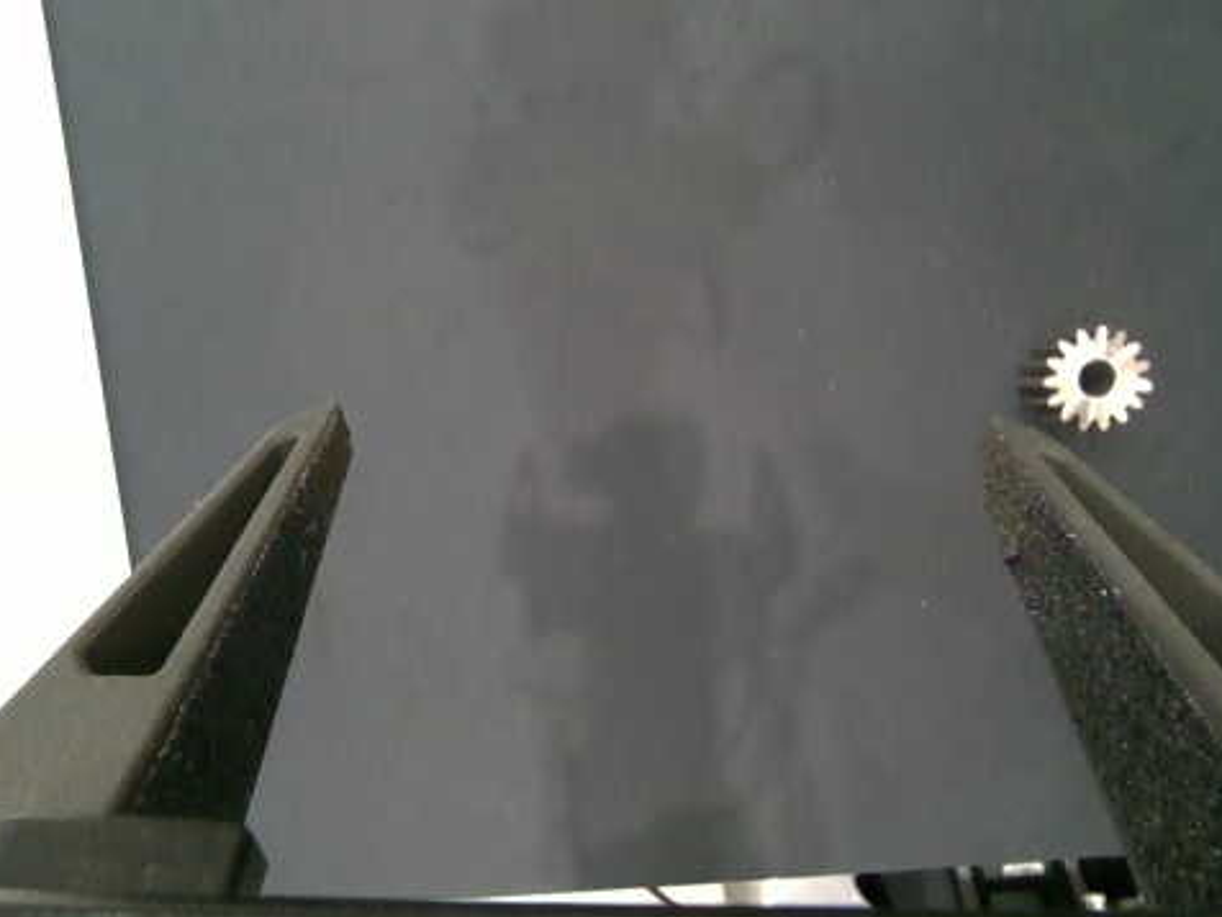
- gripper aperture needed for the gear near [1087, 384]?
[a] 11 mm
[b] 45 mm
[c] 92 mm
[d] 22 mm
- [b] 45 mm
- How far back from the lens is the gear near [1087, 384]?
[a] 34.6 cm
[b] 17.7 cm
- [a] 34.6 cm
